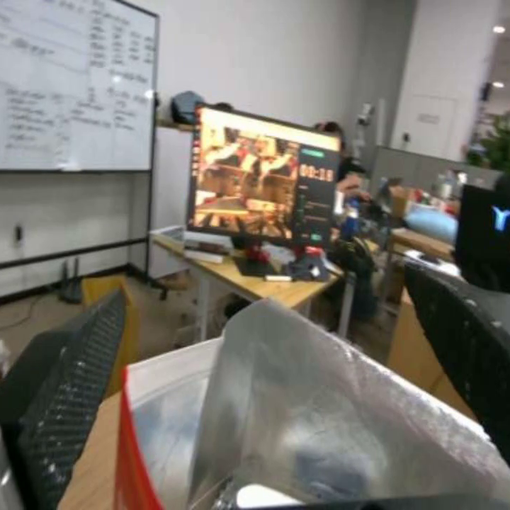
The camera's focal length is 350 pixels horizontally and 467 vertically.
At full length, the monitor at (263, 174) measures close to 0.59 m.
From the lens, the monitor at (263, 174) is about 1.35 m away.
